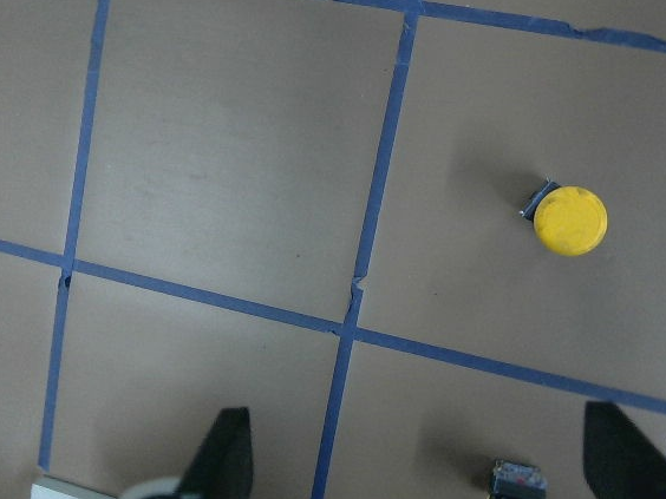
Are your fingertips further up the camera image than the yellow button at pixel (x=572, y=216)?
No
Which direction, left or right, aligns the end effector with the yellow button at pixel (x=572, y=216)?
Right
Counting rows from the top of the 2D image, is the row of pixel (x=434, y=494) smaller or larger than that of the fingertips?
Larger
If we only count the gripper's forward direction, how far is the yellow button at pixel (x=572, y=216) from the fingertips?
15.1 centimetres
